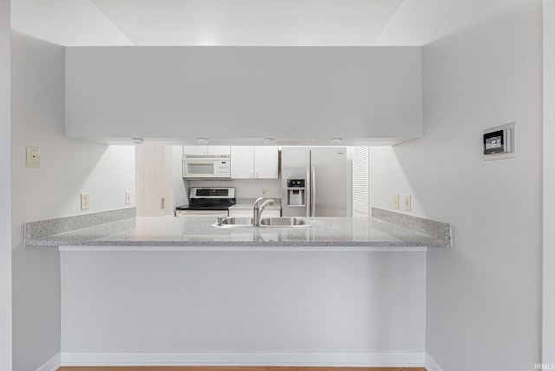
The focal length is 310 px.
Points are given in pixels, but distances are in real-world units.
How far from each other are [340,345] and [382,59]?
1.91 m

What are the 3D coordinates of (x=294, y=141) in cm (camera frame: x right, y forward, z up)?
(12, 218, 30)

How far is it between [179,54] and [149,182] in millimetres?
2617

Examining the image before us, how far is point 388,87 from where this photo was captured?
2.04 m

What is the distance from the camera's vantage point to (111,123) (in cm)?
201

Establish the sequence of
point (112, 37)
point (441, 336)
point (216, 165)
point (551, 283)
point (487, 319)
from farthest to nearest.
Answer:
point (216, 165)
point (112, 37)
point (441, 336)
point (487, 319)
point (551, 283)

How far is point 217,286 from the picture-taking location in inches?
82.5

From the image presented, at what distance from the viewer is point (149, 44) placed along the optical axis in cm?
306

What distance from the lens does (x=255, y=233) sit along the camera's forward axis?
6.71 ft

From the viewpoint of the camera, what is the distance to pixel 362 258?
2.10 m

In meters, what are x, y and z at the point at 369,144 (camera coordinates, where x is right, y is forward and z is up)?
(0.71, 2.40, 0.32)

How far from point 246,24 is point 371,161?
64.5 inches

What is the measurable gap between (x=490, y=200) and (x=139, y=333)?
220 cm

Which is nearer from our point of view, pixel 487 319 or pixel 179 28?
pixel 487 319

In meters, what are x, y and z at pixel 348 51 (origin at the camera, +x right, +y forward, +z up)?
(0.46, 2.03, 0.87)

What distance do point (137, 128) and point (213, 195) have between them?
9.18ft

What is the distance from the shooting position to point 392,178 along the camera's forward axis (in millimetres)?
2431

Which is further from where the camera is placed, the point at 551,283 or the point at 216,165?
the point at 216,165

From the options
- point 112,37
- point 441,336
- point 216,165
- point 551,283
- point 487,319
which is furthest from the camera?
point 216,165

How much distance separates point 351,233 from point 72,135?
1901mm

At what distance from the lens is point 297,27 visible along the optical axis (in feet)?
8.91

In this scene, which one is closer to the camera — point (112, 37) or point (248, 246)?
point (248, 246)

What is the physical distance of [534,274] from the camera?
116 centimetres
